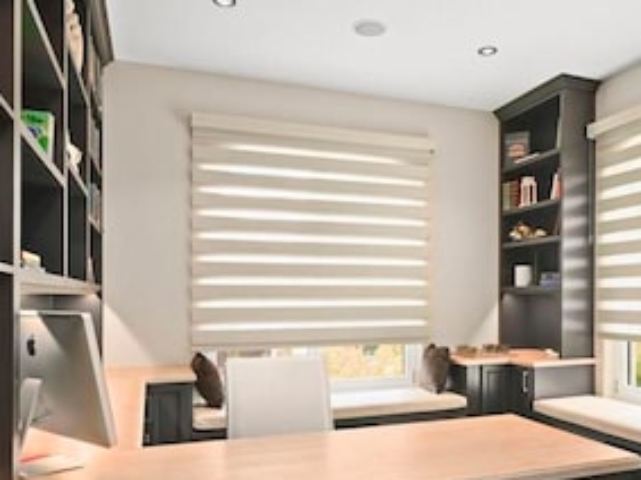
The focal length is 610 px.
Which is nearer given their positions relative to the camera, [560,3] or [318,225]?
[560,3]

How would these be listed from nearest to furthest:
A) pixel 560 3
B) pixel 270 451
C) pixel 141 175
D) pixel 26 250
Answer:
pixel 270 451 → pixel 26 250 → pixel 560 3 → pixel 141 175

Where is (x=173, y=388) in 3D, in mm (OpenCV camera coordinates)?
(-889, 924, 3759)

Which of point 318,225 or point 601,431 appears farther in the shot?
point 318,225

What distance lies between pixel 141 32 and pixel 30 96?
66.3 inches

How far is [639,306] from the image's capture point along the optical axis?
155 inches

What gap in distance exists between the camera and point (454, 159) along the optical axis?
509 cm

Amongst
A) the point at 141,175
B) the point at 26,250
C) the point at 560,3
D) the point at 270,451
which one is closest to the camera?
the point at 270,451

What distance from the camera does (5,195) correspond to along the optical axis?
154cm

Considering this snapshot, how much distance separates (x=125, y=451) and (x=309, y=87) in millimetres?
3410

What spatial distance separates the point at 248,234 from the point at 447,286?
1.66 metres

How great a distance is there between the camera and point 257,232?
454cm

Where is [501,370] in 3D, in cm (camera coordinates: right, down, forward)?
(136, 98, 439)

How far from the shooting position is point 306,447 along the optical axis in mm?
1916

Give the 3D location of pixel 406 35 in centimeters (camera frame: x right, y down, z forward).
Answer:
(54, -121, 387)

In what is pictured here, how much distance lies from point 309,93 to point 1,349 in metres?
3.62

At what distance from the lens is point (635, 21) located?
3.55 m

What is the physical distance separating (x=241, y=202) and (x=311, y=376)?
2070 millimetres

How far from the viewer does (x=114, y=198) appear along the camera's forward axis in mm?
4348

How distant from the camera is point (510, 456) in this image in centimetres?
169

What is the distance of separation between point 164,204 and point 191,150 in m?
0.43

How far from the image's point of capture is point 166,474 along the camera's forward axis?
5.37ft
